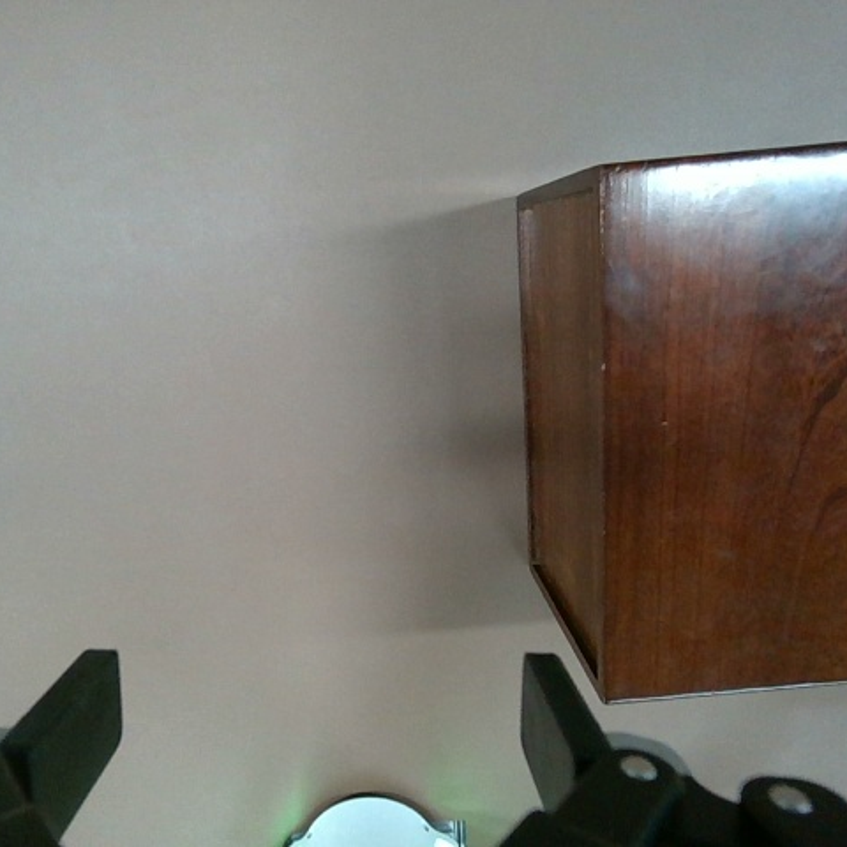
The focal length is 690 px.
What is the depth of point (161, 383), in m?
0.63
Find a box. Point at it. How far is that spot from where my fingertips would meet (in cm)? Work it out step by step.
Where the fingertips would meet: at (320, 689), depth ≈ 16.4 cm
Box: at (749, 426), depth ≈ 41.7 cm
Ahead = object depth - fingertip depth = 41.7 - 16.4 = 25.3 cm
Right of the fingertips ≈ 24.7 cm
Down from the fingertips ≈ -6.5 cm
Total distance = √(ahead² + right² + down²) = √(25.3² + 24.7² + (-6.5)²) = 36.0 cm
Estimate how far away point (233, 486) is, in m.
0.65
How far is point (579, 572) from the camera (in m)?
0.50
